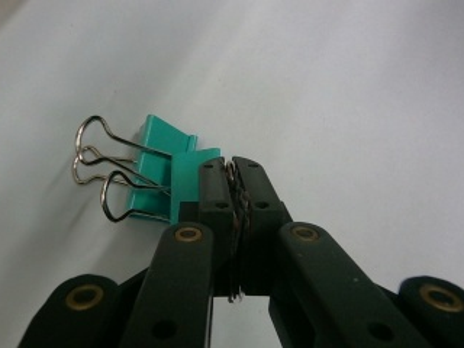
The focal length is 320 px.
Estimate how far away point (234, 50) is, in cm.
16.5
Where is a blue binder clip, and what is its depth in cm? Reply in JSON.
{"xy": [163, 183], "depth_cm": 12.4}
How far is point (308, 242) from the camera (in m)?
0.071
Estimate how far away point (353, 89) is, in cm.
16.6
